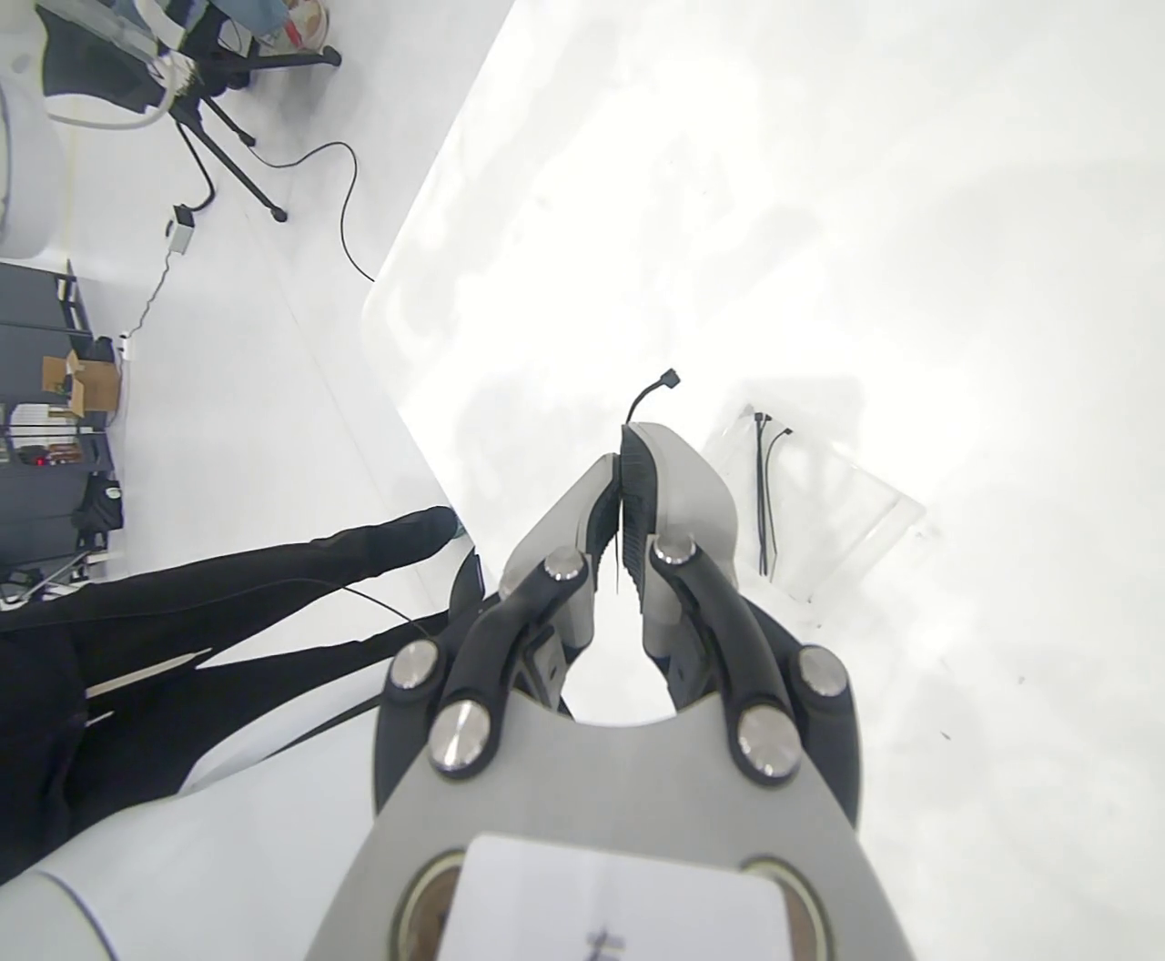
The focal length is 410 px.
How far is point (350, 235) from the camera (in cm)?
163.3
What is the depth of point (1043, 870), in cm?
18.8
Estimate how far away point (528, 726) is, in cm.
6.0
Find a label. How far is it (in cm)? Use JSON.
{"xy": [528, 899], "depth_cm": 4.3}
